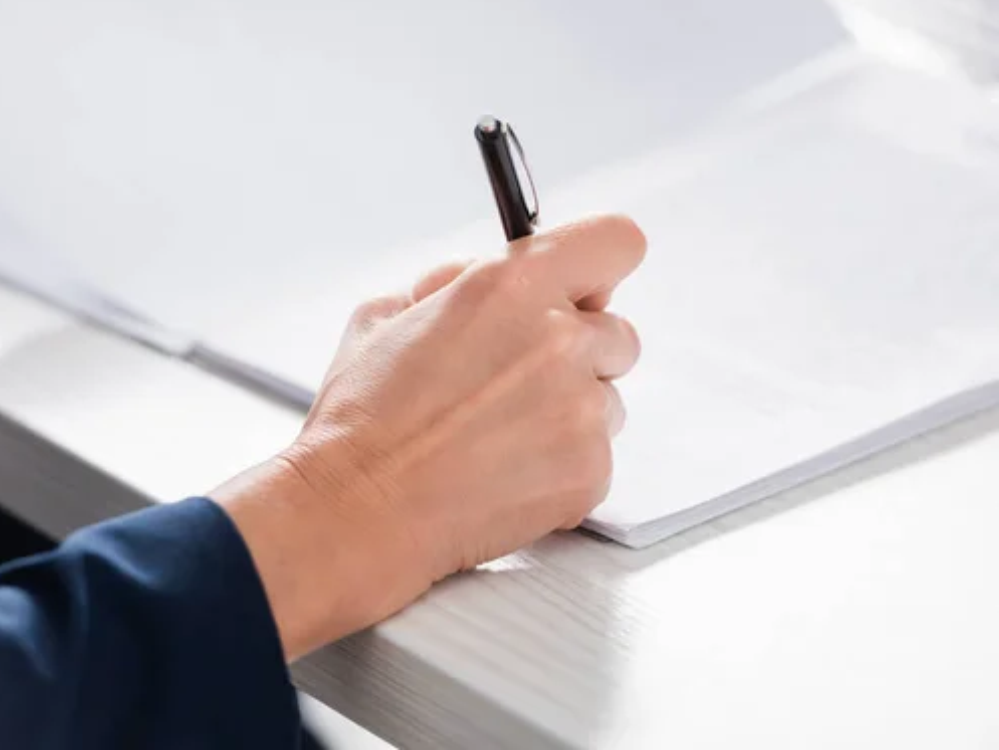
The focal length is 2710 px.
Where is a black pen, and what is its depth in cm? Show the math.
Pixel: (509, 177)
Opposite edges: (489, 117), (525, 234)
Size in the image = sqrt((525 - 489)**2 + (234 - 117)**2) = 122 px
True size ~ 3.7 cm
Depth = focal length * true size / size in the image = 2710 * 3.7 / 122 = 82.2 cm
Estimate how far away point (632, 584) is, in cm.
75.7
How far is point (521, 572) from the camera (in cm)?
77.4
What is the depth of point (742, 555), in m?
0.764
